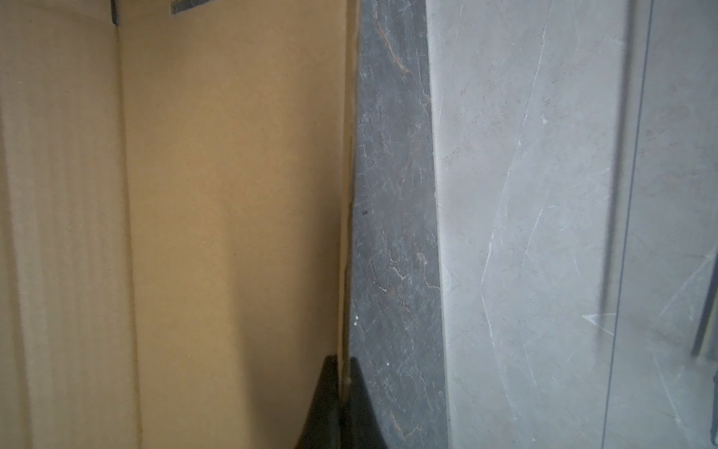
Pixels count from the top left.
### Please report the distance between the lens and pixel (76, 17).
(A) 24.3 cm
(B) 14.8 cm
(B) 14.8 cm

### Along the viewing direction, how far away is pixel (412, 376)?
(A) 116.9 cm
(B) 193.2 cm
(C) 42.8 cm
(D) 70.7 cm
(C) 42.8 cm

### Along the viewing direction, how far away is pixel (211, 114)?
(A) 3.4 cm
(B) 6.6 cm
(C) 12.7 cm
(C) 12.7 cm

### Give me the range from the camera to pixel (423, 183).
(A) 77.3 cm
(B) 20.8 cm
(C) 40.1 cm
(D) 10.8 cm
(C) 40.1 cm

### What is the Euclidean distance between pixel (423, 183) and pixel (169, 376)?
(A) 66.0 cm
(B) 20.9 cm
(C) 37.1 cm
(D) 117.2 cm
(C) 37.1 cm

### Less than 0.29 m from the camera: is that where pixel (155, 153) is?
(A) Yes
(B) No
(A) Yes

